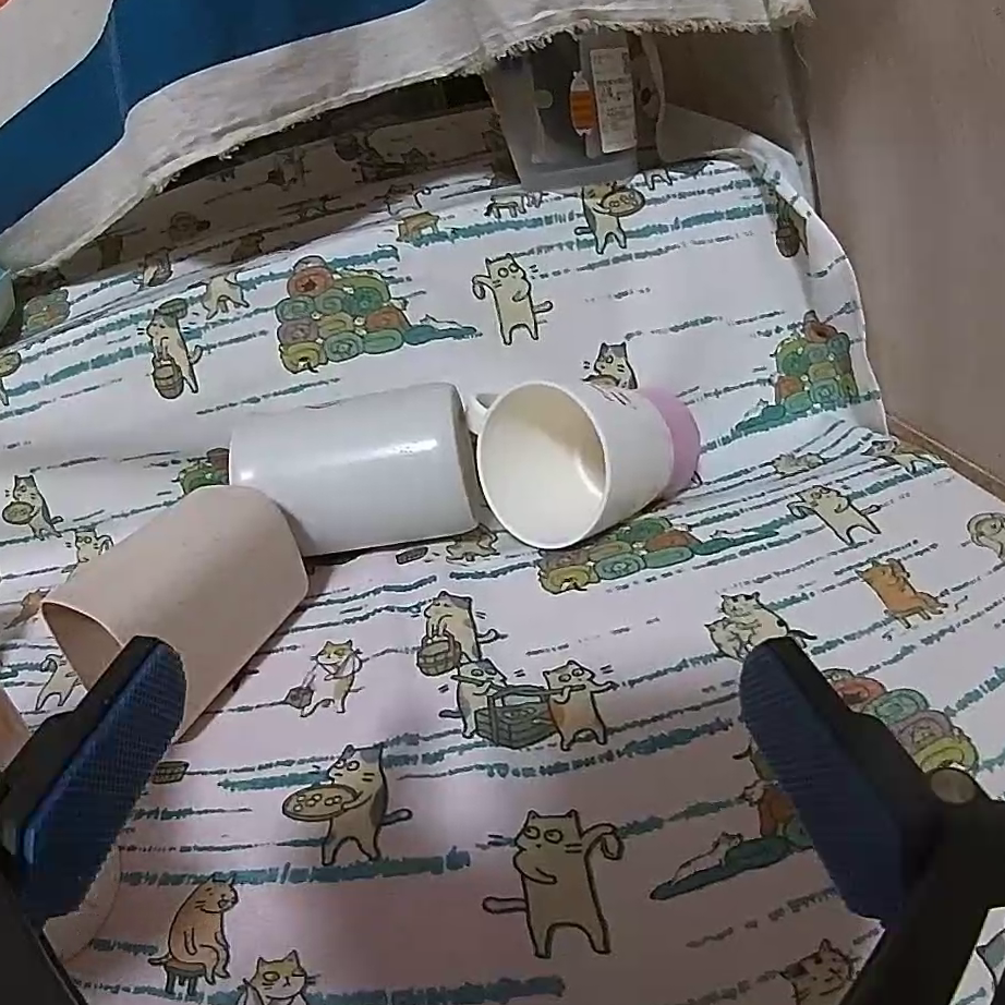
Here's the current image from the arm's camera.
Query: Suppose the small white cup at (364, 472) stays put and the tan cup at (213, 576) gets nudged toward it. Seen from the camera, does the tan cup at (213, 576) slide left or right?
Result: right
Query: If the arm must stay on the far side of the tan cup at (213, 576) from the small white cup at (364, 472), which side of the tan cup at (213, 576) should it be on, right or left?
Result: left
